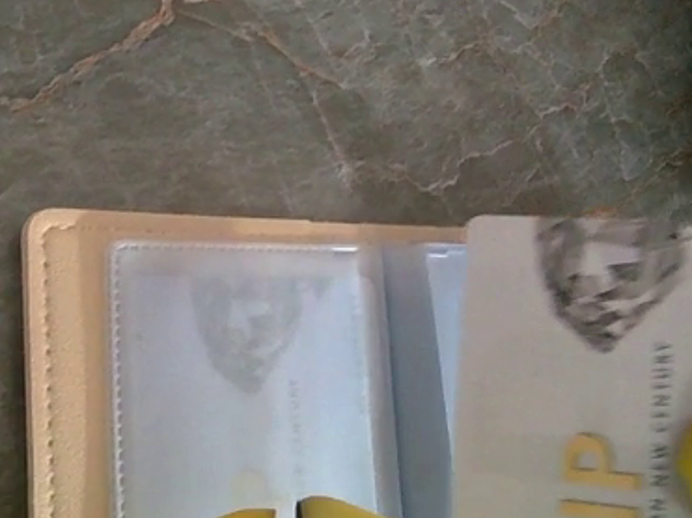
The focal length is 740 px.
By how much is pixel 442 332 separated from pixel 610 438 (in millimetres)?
49

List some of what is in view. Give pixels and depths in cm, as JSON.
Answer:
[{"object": "card holder", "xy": [234, 381], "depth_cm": 13.5}, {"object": "credit card", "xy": [623, 436], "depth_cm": 11.9}]

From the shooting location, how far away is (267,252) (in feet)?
0.469

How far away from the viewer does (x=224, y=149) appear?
0.150 meters

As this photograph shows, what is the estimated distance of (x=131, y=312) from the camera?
0.413ft

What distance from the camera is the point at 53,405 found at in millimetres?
117

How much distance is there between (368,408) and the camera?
0.152m

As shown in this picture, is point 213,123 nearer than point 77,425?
No

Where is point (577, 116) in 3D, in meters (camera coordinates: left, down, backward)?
(-0.064, -0.040, -0.212)

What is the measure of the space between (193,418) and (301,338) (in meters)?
0.027

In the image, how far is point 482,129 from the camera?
191 millimetres

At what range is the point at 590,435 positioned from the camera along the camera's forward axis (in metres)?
0.119

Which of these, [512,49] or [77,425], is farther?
[512,49]

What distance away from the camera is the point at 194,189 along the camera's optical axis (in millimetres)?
145

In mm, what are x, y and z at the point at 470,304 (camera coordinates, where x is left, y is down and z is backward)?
(-19, 7, -114)

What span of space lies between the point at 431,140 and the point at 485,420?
0.280ft

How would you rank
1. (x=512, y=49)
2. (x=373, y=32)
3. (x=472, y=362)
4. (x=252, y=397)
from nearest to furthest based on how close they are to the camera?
1. (x=472, y=362)
2. (x=252, y=397)
3. (x=373, y=32)
4. (x=512, y=49)

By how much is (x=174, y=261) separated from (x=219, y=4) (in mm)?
59
